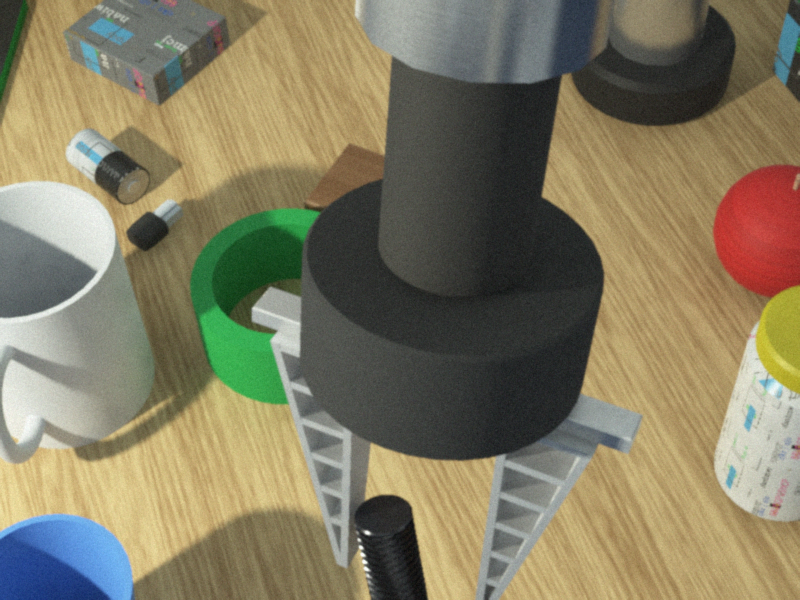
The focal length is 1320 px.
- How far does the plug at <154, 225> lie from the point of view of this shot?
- 78.1 cm
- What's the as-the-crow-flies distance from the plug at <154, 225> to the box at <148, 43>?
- 14.9 cm
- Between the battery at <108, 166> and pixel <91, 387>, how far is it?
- 17.7 cm
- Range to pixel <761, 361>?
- 58.8 cm
